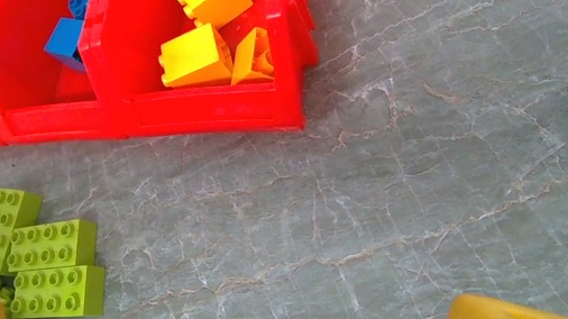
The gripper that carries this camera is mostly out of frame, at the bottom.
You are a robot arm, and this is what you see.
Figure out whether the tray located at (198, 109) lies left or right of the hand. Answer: Left.
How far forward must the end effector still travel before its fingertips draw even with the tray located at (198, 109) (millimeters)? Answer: 177 millimetres.
